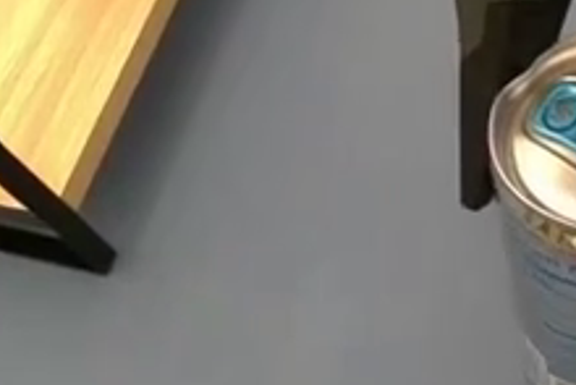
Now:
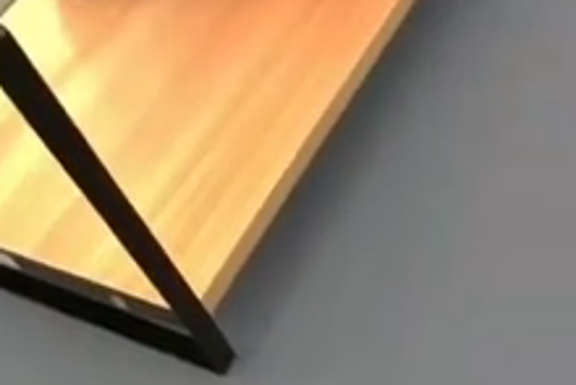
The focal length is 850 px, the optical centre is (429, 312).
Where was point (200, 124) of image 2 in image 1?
[32, 6]
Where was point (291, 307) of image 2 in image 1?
[167, 195]
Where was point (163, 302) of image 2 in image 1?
[21, 206]
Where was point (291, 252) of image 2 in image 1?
[159, 137]
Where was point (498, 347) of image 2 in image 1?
[387, 208]
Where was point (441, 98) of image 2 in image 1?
out of view
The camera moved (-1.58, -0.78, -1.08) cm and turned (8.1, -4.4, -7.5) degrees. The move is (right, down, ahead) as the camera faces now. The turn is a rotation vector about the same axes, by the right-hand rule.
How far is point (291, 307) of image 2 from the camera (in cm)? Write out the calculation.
In image 1: (167, 195)
Lens distortion: small
Without the rotation = (167, 195) rotated by (-8.1, 4.4, 7.5) degrees = (249, 289)
Shift in x = 249 - 291 = -42 px
Pixels from centre = 249 - 429 = -180 px
Depth = (focal length * move right - pixels from centre * move ahead) / shift = (850 * (-1.58) - (-180) * (-1.08)) / (-42) = (-1343 - 194.4) / (-42) = -1537.4 / (-42) = 36.6 cm
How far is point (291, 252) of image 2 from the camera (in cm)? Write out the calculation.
In image 1: (159, 137)
Lens distortion: small
Without the rotation = (159, 137) rotated by (-8.1, 4.4, 7.5) degrees = (250, 233)
Shift in x = 250 - 291 = -41 px
Pixels from centre = 250 - 429 = -179 px
Depth = (focal length * move right - pixels from centre * move ahead) / shift = (850 * (-1.58) - (-179) * (-1.08)) / (-41) = (-1343 - 193.32) / (-41) = -1536.32 / (-41) = 37.5 cm
